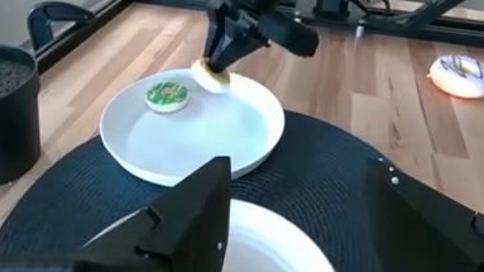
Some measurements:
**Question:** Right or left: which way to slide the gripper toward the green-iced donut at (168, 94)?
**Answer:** left

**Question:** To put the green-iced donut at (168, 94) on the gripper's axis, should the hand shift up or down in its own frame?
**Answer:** down

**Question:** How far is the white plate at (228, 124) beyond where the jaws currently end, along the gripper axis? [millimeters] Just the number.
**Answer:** 335

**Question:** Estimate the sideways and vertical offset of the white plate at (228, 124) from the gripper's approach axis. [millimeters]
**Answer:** 57 to the left, 120 down

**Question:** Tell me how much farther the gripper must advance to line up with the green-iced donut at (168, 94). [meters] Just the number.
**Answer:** 0.364

